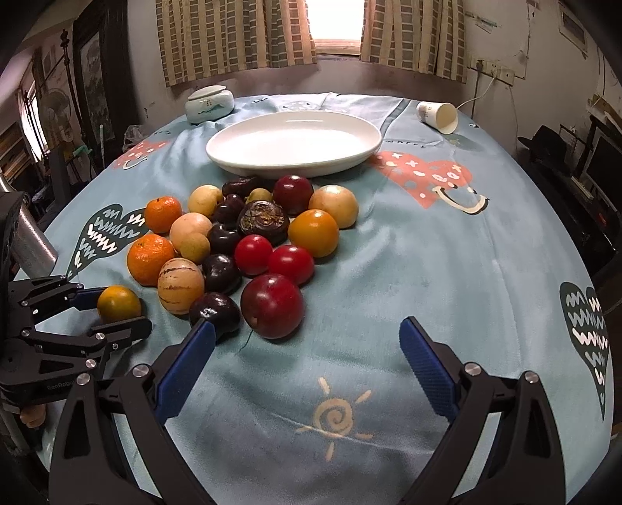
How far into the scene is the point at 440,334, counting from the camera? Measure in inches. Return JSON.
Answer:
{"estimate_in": 6}
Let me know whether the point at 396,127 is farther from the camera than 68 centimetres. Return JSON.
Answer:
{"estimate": false}
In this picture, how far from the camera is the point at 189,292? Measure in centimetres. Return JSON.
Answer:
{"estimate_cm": 15}
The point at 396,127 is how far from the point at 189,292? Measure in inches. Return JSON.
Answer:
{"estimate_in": 18}
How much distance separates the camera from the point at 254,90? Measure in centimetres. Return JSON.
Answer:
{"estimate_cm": 102}
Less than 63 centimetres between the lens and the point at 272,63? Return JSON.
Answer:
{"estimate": false}
